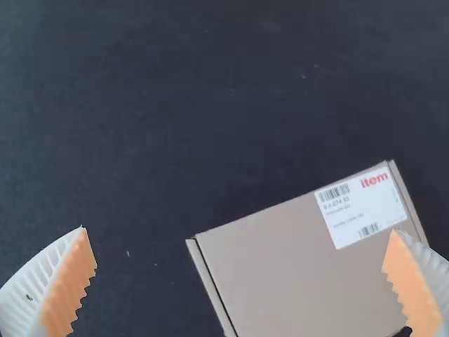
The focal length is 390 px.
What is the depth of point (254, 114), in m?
0.395
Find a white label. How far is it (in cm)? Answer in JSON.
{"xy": [358, 207], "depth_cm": 27.9}
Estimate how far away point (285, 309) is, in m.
0.253
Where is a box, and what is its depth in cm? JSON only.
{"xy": [302, 267], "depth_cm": 26.3}
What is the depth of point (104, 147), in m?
0.370
